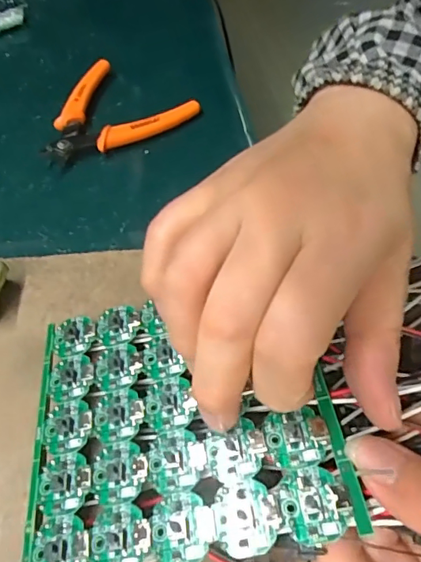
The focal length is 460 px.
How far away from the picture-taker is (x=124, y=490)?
0.572ft

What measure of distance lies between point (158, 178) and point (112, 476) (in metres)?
0.188

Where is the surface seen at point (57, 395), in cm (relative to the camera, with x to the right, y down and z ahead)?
(-6.8, 5.0, 20.4)

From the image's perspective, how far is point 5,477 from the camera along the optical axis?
7.40 inches

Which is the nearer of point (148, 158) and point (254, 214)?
point (254, 214)

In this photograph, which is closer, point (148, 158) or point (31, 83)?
point (148, 158)

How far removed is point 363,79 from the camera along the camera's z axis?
206mm

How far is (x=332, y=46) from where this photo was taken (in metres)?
0.252

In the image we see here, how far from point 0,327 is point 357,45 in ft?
0.756

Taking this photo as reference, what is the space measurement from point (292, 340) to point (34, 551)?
0.396 feet

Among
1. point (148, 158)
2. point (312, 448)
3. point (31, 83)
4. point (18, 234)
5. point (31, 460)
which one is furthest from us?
point (31, 83)

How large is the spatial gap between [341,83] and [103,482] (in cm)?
19.6

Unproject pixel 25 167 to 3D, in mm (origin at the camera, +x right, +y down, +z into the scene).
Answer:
(-125, -76, 297)

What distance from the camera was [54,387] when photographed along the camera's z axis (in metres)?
0.207

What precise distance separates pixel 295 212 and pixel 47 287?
0.147 meters

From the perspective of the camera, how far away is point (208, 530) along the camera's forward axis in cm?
16.0

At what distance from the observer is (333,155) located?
17.3 centimetres

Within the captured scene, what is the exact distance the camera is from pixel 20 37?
394mm

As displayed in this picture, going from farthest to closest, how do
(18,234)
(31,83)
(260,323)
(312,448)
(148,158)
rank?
(31,83) → (148,158) → (18,234) → (312,448) → (260,323)

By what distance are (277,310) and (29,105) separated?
0.288m

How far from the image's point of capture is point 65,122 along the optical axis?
12.29 inches

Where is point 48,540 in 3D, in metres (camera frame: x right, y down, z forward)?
(-0.058, 0.092, 0.169)

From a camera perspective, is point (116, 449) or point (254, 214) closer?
point (254, 214)
